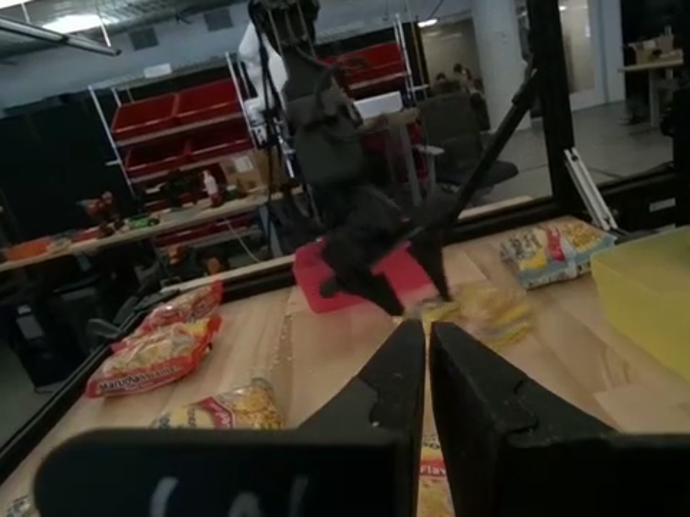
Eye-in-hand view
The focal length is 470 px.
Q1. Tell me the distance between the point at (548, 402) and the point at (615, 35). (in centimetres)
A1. about 539.6 cm

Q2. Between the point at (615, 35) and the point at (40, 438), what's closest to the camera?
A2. the point at (40, 438)

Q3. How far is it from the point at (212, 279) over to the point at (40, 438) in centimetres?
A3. about 42.5 cm

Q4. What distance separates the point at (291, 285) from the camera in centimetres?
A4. about 77.8 cm

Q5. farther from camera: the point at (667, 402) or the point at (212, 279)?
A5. the point at (212, 279)

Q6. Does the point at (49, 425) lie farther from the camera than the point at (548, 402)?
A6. yes

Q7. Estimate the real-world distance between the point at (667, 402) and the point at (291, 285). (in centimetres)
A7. about 56.8 cm

